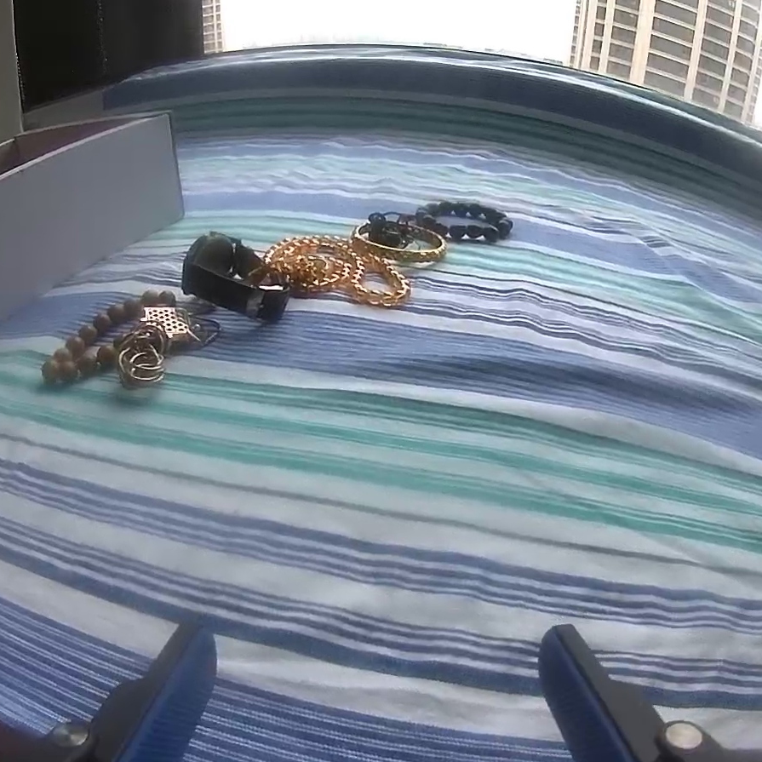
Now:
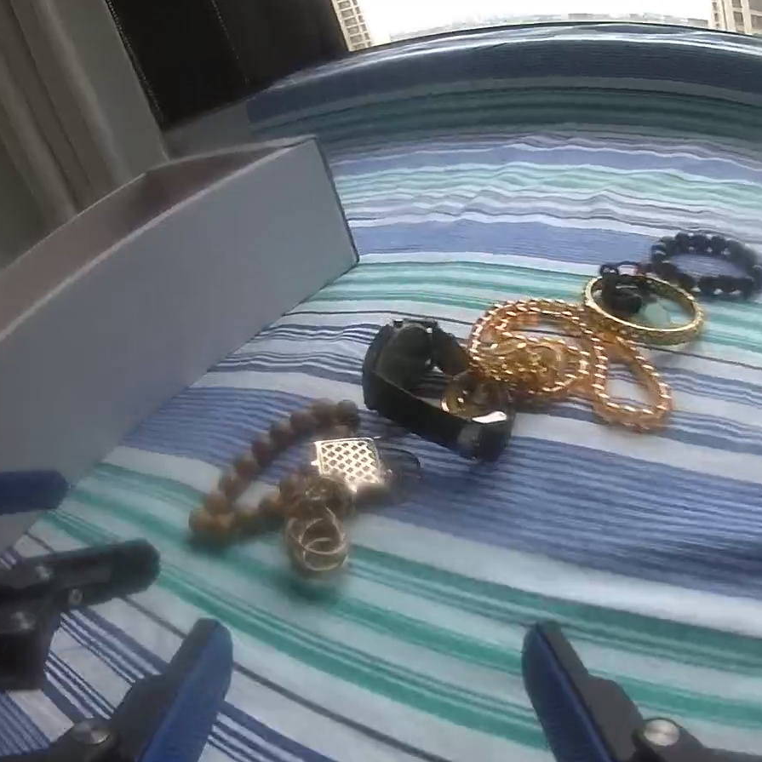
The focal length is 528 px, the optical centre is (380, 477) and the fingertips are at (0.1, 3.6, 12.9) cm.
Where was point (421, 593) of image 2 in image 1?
[216, 394]
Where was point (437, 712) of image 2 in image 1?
[226, 457]
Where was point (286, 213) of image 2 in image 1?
[134, 170]
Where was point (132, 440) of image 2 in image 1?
out of view
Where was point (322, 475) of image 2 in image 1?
[147, 327]
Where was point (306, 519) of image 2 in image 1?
[133, 351]
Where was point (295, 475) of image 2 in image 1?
[125, 334]
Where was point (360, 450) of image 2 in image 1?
[176, 314]
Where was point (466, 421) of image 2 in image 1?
[254, 289]
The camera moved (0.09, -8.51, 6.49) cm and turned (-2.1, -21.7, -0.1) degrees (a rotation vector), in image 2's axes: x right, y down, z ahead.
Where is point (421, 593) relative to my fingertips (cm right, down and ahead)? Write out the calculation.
Same point in image 1: (216, 394)
Lens distortion: small
Corrected for the turn = (216, 394) rotated by (2.1, 21.7, 0.1) degrees = (421, 378)
Parallax in y = 378 - 593 = -215 px
Pixels from centre = 378 - 477 = -99 px
Depth = (focal length * move down - pixels from centre * move ahead) / parallax = (528 * (-8.51) - (-99) * 6.49) / (-215) = (-4493.28 - (-642.51)) / (-215) = -3850.77 / (-215) = 17.9 cm
Right of the camera = (x - centre x) * depth / focal length = (421 - 380) * 17.9 / 528 = 1.4 cm
Down from the camera = (y - centre y) * depth / focal length = (593 - 477) * 17.9 / 528 = 3.9 cm
From the fingertips = (right, down, depth) - fingertips = (1.4, 3.9, 17.9) - (0.1, 3.6, 12.9) = (1.3, 0.3, 5.0) cm
Between the fingers? no
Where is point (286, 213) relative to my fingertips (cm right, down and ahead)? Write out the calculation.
Same point in image 1: (134, 170)
Lens distortion: too large to triangulate
Depth by eye ≈ 29.5 cm
Right of the camera ≈ -5.8 cm
Down from the camera ≈ -16.4 cm
From the fingertips = (right, down, depth) - fingertips = (-5.8, -16.4, 29.5) - (0.1, 3.6, 12.9) = (-5.9, -20.0, 16.6) cm
Between the fingers? no
